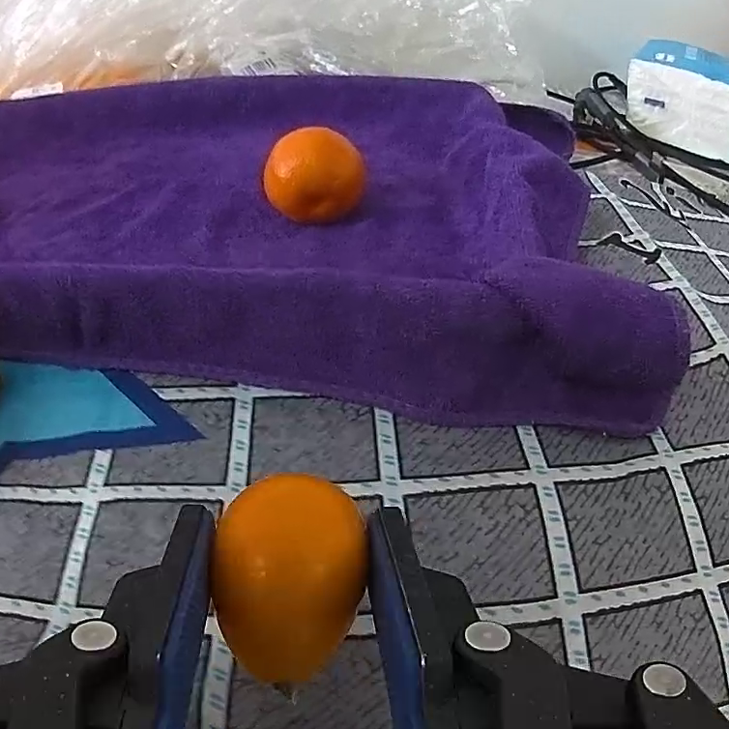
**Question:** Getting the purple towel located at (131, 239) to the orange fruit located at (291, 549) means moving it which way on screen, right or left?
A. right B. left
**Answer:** A

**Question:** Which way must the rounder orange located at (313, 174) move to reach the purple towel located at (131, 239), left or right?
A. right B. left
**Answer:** B

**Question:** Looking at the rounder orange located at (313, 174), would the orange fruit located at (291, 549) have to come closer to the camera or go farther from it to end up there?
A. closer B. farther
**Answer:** B

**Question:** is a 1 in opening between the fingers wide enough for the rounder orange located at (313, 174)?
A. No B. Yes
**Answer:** A

